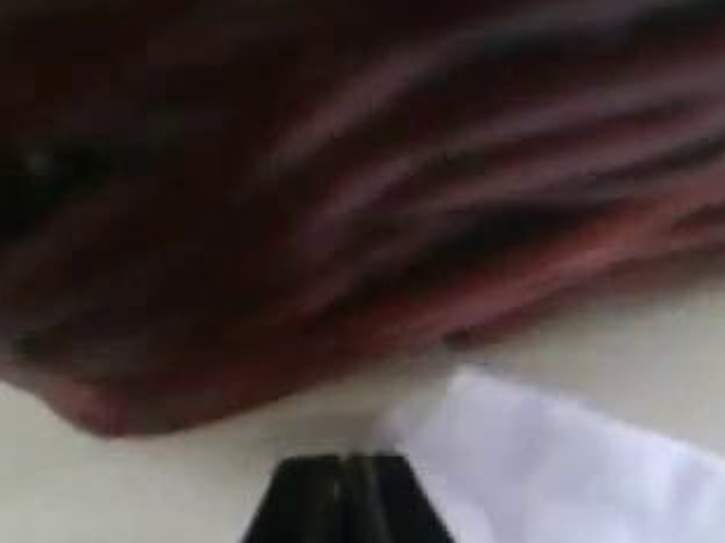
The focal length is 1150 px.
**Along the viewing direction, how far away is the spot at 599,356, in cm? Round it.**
Roughly 14 cm.

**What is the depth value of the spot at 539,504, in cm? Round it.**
Looks like 14 cm.

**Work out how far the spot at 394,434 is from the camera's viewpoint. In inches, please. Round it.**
I'd say 6 in.

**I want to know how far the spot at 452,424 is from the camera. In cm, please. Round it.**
14 cm, roughly.

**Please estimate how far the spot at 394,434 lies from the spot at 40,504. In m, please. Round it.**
Roughly 0.05 m in a straight line.

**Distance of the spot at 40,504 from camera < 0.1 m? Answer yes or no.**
no

